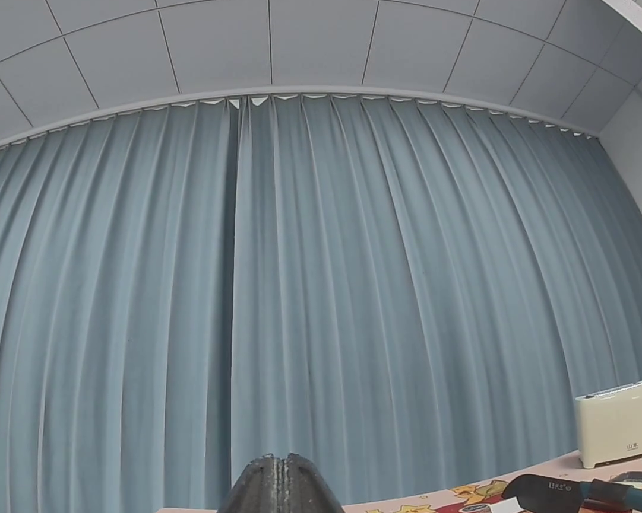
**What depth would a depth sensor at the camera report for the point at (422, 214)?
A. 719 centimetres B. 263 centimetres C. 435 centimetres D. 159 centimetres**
D

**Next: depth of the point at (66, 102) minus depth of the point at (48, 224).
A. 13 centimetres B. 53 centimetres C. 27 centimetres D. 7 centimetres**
C

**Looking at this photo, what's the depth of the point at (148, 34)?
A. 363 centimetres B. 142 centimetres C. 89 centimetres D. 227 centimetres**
B

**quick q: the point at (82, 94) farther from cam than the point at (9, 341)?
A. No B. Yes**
B

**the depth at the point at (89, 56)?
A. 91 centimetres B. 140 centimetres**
B

